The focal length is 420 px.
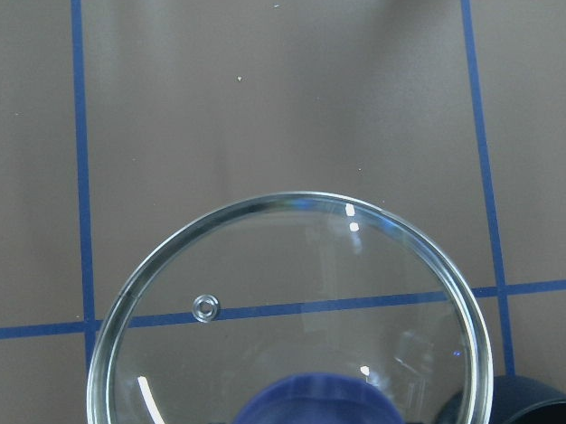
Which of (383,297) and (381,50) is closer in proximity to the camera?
(383,297)

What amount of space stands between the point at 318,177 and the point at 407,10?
0.655ft

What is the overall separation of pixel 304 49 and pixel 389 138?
0.125 metres

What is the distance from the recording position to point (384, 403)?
163mm

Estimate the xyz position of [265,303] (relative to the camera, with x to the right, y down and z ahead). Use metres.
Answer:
(-0.017, 0.086, 0.395)

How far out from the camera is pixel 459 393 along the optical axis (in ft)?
0.695

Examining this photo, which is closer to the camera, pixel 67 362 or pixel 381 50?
pixel 67 362

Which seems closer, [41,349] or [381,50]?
[41,349]

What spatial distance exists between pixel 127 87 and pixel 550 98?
1.427ft

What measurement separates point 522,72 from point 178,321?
1.413 ft

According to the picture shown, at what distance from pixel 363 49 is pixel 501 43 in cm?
14.9

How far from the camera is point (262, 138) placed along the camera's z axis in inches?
16.36

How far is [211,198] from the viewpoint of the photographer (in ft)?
1.339

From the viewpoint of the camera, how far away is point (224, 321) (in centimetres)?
39.0

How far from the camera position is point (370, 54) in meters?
0.430

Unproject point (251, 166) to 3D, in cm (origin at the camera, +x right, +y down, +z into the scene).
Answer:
(-3.1, -4.4, 41.3)

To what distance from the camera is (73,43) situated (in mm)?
409

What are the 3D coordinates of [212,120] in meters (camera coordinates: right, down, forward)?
(-0.070, -0.090, 0.413)

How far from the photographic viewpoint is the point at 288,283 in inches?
15.63

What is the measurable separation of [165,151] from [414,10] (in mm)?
295

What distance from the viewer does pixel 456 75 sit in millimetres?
435
